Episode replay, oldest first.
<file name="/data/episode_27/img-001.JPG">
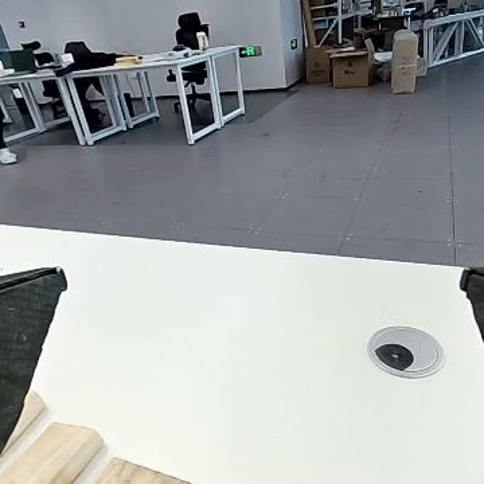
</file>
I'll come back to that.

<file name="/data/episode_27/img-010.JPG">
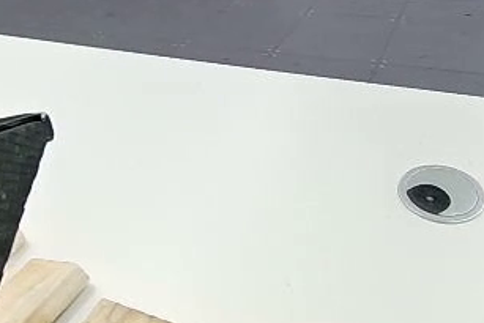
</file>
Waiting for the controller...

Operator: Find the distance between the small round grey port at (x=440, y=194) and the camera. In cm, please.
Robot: 33.9
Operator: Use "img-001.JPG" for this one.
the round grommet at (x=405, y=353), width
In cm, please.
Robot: 5.6
